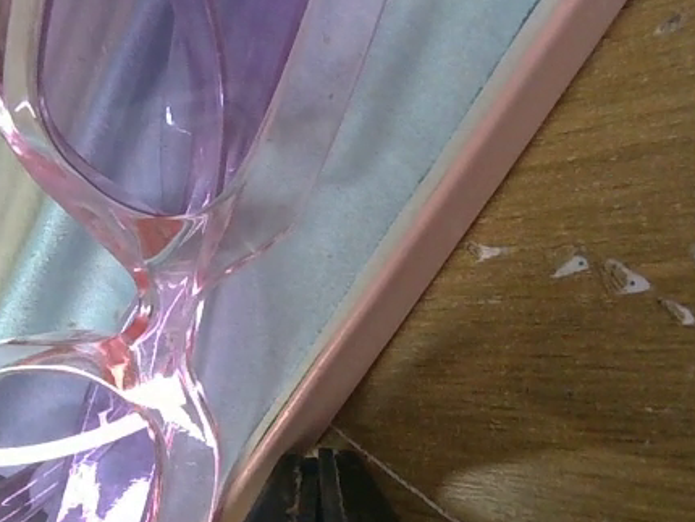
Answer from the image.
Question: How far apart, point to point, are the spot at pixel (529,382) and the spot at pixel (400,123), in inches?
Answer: 1.5 inches

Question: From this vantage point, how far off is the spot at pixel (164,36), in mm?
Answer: 102 millimeters

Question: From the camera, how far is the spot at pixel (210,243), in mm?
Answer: 101 millimeters

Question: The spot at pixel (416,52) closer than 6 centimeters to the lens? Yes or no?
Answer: no

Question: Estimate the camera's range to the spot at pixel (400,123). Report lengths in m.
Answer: 0.086 meters

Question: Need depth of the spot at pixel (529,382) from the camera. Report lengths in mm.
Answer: 81 millimeters

